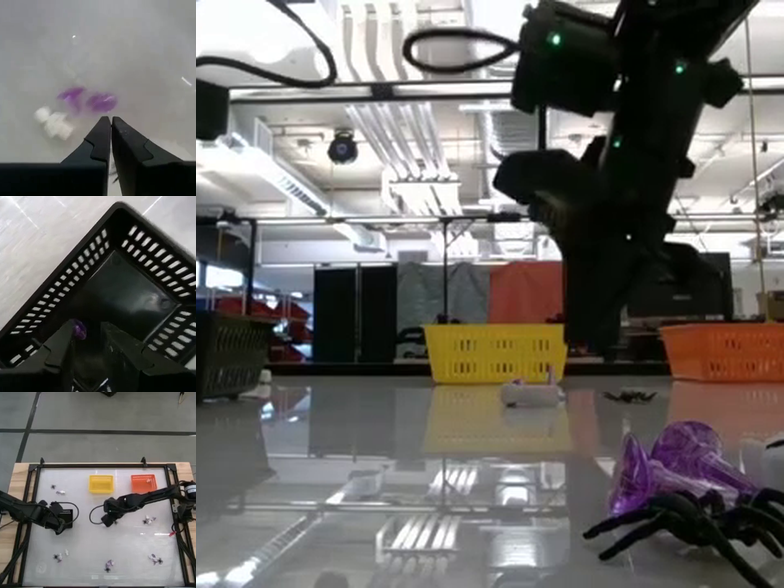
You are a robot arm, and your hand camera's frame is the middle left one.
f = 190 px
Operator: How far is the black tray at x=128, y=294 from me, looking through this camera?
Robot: Around 191 mm
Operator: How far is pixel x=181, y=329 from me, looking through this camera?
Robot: Around 165 mm
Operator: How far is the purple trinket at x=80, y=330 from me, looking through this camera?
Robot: Around 185 mm
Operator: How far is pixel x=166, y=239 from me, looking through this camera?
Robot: Around 142 mm
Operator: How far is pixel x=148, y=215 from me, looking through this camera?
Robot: Around 197 mm
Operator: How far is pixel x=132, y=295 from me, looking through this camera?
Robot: Around 191 mm
